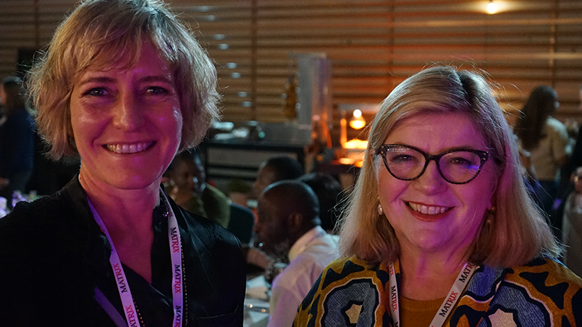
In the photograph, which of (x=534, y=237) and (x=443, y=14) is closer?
(x=534, y=237)

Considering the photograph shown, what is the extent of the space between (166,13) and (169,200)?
18.0 inches

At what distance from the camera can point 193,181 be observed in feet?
14.1

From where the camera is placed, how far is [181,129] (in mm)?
1424

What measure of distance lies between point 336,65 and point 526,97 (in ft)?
9.03

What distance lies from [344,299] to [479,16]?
7418mm

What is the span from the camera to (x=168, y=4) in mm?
1503

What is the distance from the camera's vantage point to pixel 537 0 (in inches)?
309

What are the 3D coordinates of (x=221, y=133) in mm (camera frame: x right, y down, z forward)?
(-1021, -434, 9060)

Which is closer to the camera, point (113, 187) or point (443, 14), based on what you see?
point (113, 187)

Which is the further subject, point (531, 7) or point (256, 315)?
point (531, 7)

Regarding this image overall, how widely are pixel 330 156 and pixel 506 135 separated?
5.91 m

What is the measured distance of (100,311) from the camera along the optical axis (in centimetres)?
121

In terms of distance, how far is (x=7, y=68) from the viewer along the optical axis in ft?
38.8

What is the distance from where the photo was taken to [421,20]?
8606 mm

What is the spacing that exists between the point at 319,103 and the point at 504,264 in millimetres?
6934

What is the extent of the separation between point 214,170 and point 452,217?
314 inches

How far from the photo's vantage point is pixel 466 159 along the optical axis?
4.60ft

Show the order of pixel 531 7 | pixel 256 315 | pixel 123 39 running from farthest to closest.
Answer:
pixel 531 7 > pixel 256 315 > pixel 123 39

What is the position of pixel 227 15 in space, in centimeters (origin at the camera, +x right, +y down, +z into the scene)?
(-103, -239, 996)

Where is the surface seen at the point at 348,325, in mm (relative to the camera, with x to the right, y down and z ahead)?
(142, 398, 1497)

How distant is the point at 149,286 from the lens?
1311 mm

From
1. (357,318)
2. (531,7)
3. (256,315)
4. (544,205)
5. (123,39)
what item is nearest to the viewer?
(123,39)
